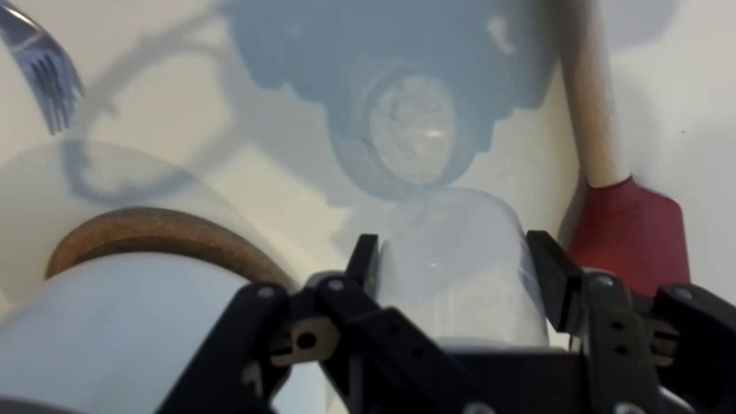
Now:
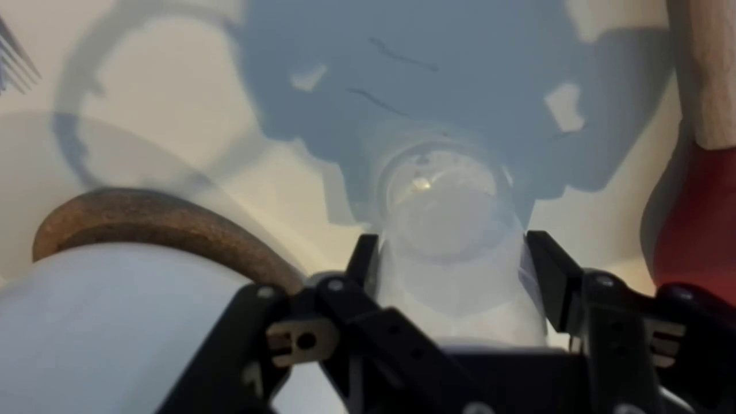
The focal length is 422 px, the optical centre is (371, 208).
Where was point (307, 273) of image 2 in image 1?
[303, 280]
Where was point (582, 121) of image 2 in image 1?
[516, 166]
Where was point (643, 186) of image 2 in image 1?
[558, 213]
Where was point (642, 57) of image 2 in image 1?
[553, 125]
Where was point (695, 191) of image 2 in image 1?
[590, 216]
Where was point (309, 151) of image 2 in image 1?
[314, 181]
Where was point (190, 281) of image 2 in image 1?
[214, 282]
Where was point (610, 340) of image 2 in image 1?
on the gripper
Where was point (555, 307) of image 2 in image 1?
on the gripper
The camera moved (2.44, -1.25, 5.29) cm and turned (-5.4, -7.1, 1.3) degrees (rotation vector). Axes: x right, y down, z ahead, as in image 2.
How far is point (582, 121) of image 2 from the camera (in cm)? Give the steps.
In image 1: (516, 166)
Lens distortion: small
With the camera's turn undone = (516, 166) rotated by (5.4, 7.1, -1.3) degrees = (579, 118)
Shift in x = 579 - 582 = -3 px, too small to triangulate
Estimated depth ≈ 15.8 cm
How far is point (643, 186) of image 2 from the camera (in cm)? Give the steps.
In image 1: (558, 213)
Lens distortion: small
With the camera's turn undone = (558, 213) rotated by (5.4, 7.1, -1.3) degrees = (625, 167)
Shift in y = 167 - 186 = -19 px
Pixels from centre = 167 - 208 = -41 px
Depth = (focal length * move down - pixels from centre * move ahead) / shift = (422 * (-1.25) - (-41) * 5.29) / (-19) = (-527.5 - (-216.89)) / (-19) = -310.61 / (-19) = 16.3 cm
